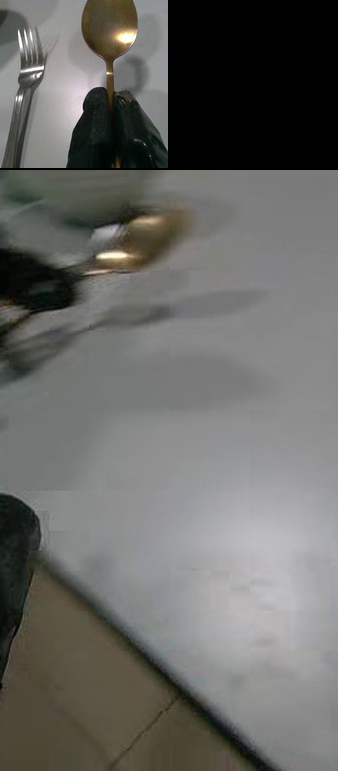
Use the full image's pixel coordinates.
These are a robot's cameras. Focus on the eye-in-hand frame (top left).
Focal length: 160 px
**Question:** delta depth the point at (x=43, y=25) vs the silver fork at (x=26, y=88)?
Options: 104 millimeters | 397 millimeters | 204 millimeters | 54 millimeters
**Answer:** 54 millimeters

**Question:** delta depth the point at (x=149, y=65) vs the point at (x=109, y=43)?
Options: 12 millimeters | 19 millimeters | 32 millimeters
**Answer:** 32 millimeters

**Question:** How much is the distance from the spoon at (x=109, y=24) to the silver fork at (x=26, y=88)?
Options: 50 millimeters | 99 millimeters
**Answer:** 99 millimeters

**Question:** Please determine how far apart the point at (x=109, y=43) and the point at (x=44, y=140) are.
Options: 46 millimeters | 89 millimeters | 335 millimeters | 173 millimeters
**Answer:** 89 millimeters

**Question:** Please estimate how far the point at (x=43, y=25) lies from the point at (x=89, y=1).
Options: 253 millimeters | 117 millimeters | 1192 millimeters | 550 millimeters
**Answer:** 117 millimeters

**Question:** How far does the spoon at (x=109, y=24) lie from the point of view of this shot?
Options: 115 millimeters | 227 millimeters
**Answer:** 115 millimeters

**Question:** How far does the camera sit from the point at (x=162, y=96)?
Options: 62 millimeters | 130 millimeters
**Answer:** 130 millimeters

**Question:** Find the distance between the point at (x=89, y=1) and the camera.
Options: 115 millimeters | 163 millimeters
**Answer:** 115 millimeters

